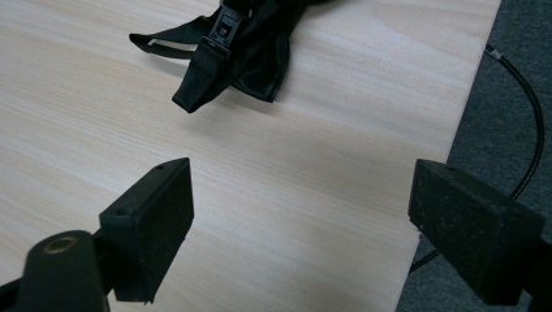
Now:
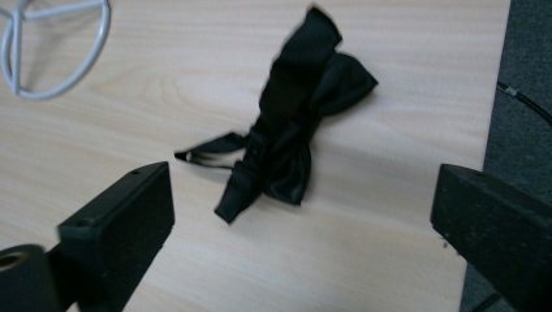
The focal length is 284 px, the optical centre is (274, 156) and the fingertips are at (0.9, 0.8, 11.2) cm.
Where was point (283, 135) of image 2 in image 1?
[259, 13]
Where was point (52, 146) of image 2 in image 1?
out of view
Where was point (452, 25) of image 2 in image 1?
out of view
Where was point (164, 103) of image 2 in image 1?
out of view
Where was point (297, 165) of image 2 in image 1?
[273, 56]
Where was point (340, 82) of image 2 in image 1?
out of view
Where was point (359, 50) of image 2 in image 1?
out of view
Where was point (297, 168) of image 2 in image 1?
[273, 58]
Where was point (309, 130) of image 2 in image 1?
[290, 16]
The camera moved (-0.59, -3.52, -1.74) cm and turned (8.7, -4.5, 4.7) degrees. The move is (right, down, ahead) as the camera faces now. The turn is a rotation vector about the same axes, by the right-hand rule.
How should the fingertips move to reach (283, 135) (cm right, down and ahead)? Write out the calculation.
Match in image 1: (259, 13)
Lens distortion: small
Corrected for the turn = (259, 13) rotated by (-8.7, 4.5, -4.7) degrees = (272, 65)
Parallax in y = 65 − 135 = -70 px
Pixels from centre = 65 − 156 = -91 px
Depth = (focal length × move down − pixels from centre × move ahead) ÷ parallax = (284 × (-3.52) − (-91) × (-1.74)) ÷ (-70) = (-999.68 − 158.34) ÷ (-70) = -1158.02 ÷ (-70) = 16.5 cm
Right of the camera = (x − centre x) × depth ÷ focal length = (283 − 274) × 16.5 ÷ 284 = 0.5 cm
Down from the camera = (y − centre y) × depth ÷ focal length = (135 − 156) × 16.5 ÷ 284 = -1.2 cm
From the fingertips = (right, down, depth) − fingertips = (0.5, -1.2, 16.5) − (0.9, 0.8, 11.2) = (-0.4, -2.0, 5.3) cm
Is that point where the fingertips would close? no
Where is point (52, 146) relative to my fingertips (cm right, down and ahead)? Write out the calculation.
Match in image 1: out of view, so can't triangulate
Estimated depth ≈ 25.2 cm
Right of the camera ≈ -20.0 cm
Down from the camera ≈ -0.9 cm
From the fingertips = (right, down, depth) − fingertips = (-20.0, -0.9, 25.2) − (0.9, 0.8, 11.2) = (-20.9, -1.7, 14.0) cm
Is that point where the fingertips would close? no
